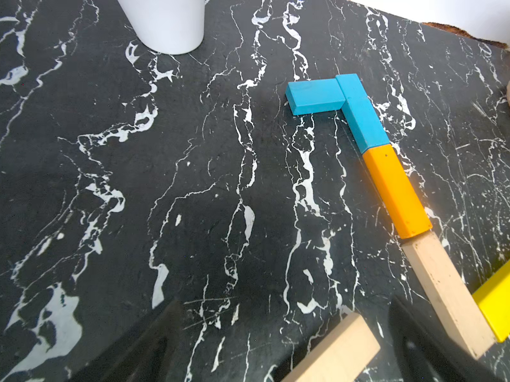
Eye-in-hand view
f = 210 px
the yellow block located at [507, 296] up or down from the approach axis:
down
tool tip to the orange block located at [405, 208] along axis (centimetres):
10.4
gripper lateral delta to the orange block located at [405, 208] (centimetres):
10.9 right
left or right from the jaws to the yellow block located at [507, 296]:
right
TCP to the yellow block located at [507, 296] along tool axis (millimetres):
62
